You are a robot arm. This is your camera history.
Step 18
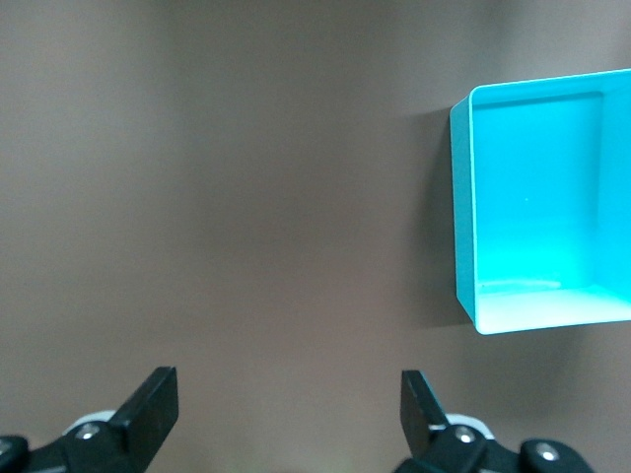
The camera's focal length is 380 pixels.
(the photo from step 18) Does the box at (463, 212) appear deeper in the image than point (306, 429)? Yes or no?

no

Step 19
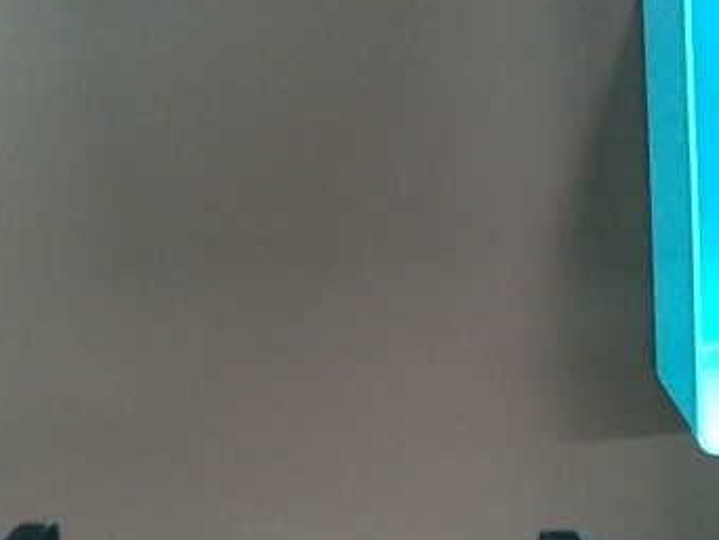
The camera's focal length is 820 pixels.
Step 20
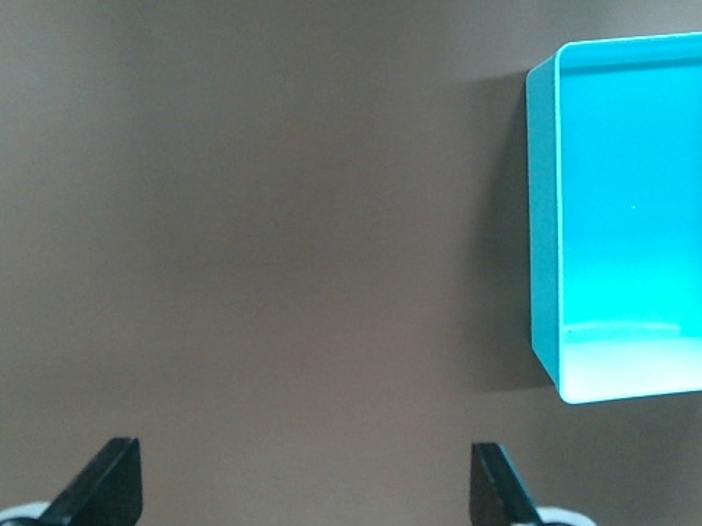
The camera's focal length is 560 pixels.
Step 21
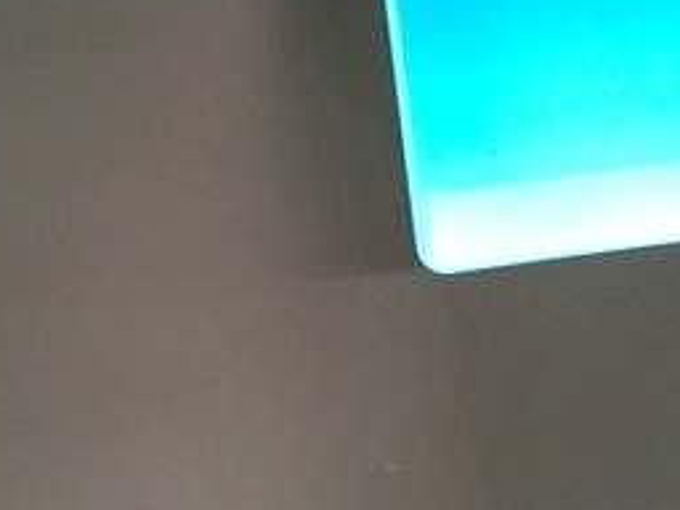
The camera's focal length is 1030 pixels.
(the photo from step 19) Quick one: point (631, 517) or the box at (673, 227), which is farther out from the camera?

Point (631, 517) is farther.

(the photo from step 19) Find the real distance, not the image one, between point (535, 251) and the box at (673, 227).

Roughly 0.100 m.

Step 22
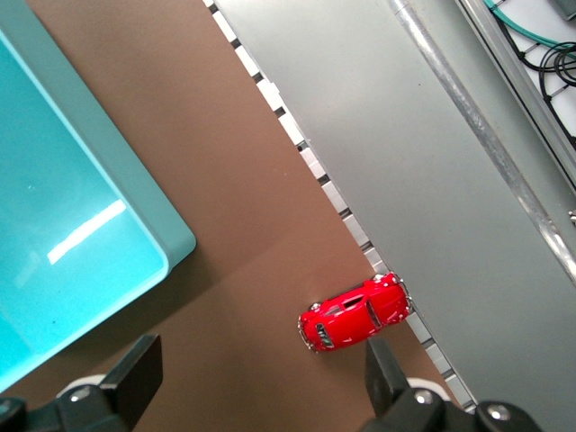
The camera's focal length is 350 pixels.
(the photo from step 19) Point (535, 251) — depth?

Roughly 0.590 m.

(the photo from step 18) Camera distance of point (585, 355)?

It's 0.634 m away.

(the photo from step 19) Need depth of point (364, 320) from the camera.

Point (364, 320) sits about 0.601 m away.

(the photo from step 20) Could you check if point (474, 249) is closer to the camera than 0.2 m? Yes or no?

no

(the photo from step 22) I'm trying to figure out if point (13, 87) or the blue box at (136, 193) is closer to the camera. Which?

That would be the blue box at (136, 193).

